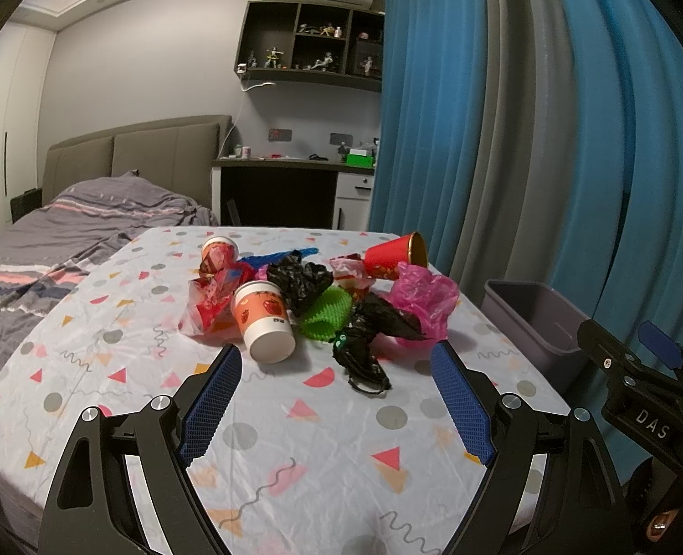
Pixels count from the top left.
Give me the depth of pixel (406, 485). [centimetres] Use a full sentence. From where the picture was taken, pixel (406, 485) is about 17.7 cm away.
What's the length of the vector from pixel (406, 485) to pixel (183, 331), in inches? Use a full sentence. From pixel (406, 485) to pixel (183, 331) it is 12.1 in.
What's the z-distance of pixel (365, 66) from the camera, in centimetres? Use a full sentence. The z-distance from the camera to pixel (365, 66) is 151.0 cm.
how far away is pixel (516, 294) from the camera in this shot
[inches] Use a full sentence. The estimated depth of pixel (516, 294) from the camera is 20.1 in.
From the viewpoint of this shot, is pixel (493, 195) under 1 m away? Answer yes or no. Yes.
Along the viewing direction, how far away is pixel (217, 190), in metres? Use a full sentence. The z-distance from the camera to pixel (217, 190) is 1.380 m.
